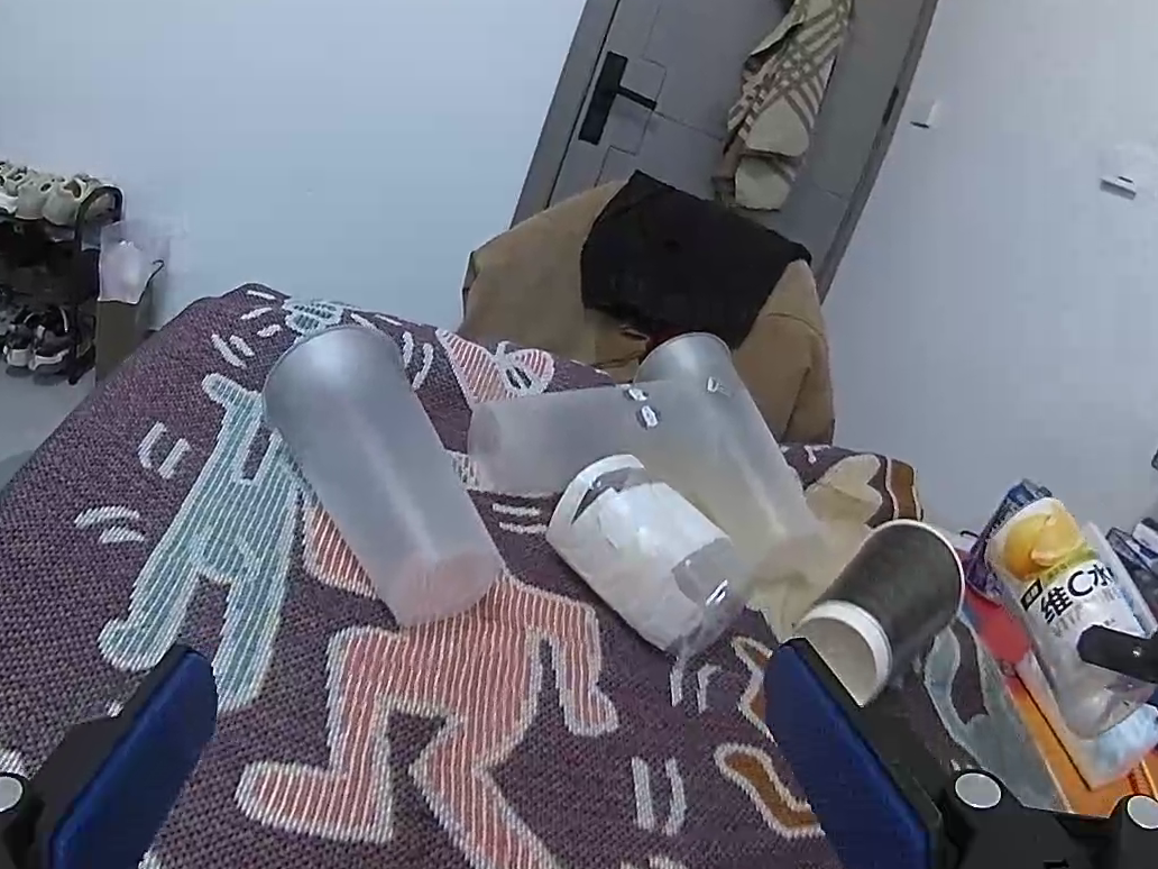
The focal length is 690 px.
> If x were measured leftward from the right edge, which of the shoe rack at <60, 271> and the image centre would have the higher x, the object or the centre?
the object
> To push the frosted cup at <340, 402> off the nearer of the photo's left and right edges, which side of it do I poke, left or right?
right
